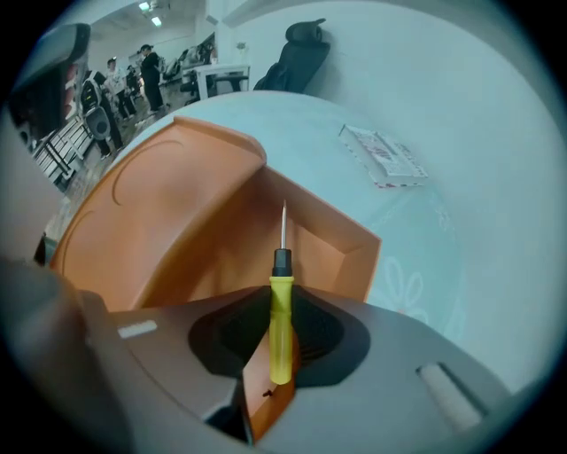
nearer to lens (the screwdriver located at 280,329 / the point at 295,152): The screwdriver located at 280,329.
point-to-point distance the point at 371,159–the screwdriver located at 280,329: 323 mm.
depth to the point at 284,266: 109 mm.
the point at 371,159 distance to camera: 234 mm.
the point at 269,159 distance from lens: 228 mm.
